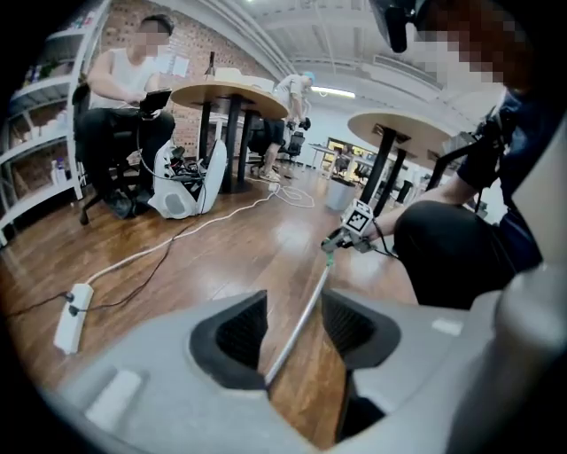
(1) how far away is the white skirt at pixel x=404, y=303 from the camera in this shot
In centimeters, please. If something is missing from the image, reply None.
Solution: None
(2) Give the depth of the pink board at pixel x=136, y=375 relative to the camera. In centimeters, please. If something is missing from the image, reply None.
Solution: None
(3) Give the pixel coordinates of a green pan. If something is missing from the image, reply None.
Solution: None
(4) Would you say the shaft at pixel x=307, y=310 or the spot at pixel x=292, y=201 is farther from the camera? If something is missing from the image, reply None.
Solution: spot at pixel x=292, y=201
